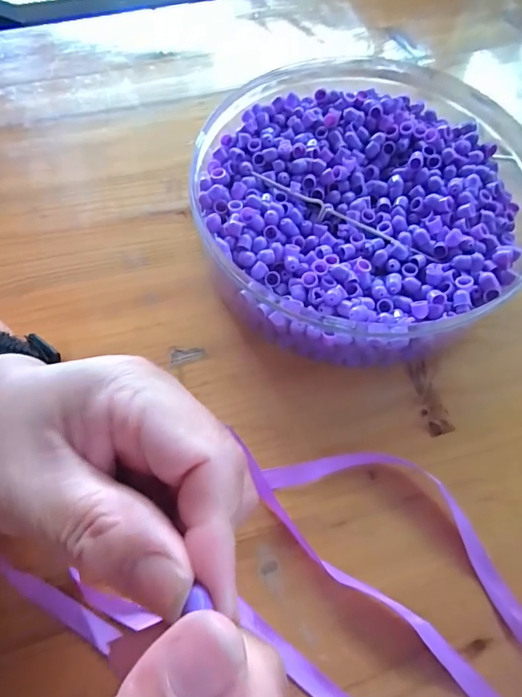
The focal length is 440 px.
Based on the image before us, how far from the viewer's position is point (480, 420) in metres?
0.248

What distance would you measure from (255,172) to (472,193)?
129 millimetres

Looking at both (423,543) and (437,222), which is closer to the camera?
(423,543)

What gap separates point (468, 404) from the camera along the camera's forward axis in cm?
25.1

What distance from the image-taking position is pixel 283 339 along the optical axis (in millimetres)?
250

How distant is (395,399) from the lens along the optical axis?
0.822 ft

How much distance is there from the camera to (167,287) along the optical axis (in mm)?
278

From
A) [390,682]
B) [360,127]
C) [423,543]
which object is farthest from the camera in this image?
[360,127]

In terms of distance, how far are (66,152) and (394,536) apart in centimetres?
33.5

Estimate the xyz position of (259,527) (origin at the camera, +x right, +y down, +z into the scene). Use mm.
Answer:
(-1, 89, 221)

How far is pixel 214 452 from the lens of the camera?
0.388 ft

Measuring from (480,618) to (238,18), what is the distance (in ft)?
1.608

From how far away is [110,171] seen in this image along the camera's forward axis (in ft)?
1.054

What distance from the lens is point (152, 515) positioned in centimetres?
11.6

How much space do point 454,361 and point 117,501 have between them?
0.211 metres

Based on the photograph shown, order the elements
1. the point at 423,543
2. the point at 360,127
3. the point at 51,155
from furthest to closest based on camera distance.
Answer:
1. the point at 51,155
2. the point at 360,127
3. the point at 423,543

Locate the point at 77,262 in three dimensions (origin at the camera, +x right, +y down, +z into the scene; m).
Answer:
(-0.119, -0.056, 0.286)

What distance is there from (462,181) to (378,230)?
0.193ft

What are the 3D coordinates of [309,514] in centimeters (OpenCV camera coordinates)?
(2.4, 8.3, 22.4)

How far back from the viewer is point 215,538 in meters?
0.114

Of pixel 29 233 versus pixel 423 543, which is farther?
pixel 29 233

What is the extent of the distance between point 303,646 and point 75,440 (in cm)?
14.9

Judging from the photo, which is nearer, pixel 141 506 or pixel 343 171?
pixel 141 506
